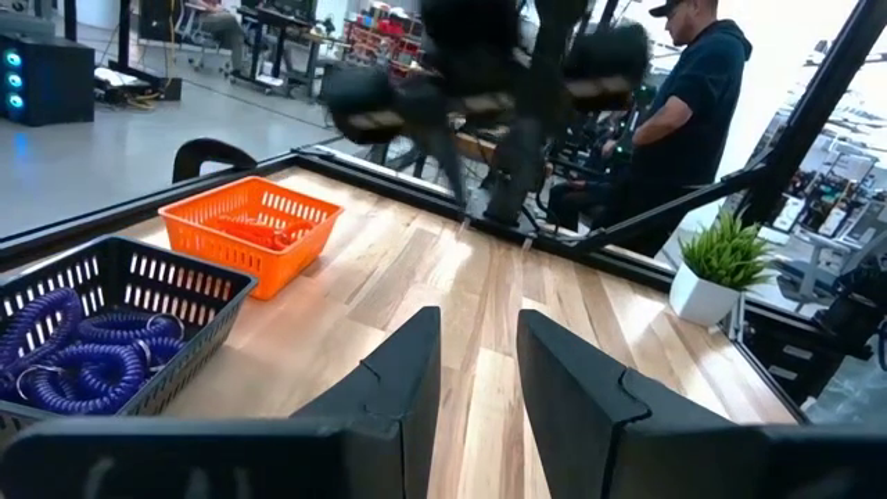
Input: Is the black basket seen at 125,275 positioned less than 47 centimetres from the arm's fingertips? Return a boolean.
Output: true
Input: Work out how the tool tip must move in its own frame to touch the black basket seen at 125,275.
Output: left: 25.0 centimetres, down: 7.2 centimetres, forward: 20.8 centimetres
